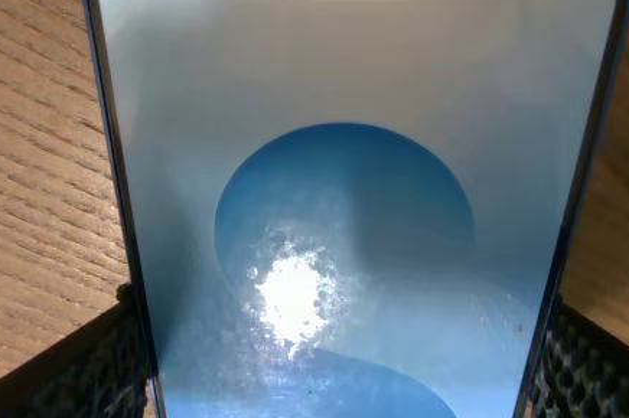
How far do the fingertips need to slide left or right to match up with the phone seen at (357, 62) (meters)? Tell me briefly. Answer: Approximately 0.003m to the right.
